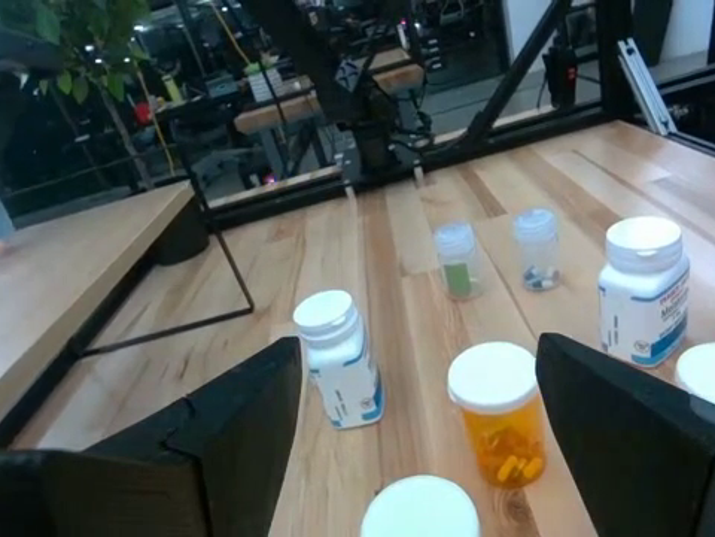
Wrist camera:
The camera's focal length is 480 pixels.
Q: how far apart the spot at 560,391 and the spot at 222,73
Use cm.
A: 331.5cm or so.
Q: how far apart the spot at 136,237 and the spot at 183,249
Use cm.
A: 37.3cm or so.
Q: how far apart the spot at 2,282 and the spot at 554,49
Use cm.
A: 82.4cm or so.
Q: I'm trying to figure out if the spot at 2,282 or the spot at 554,49 is closer to the camera. Which?
A: It's the spot at 2,282.
Q: How far does the camera sit from the spot at 136,237? Use cm.
A: The camera is 33.1cm from the spot at 136,237.
Q: Out of the spot at 222,73 and the spot at 629,124, which one is the farther away?
A: The spot at 222,73 is more distant.
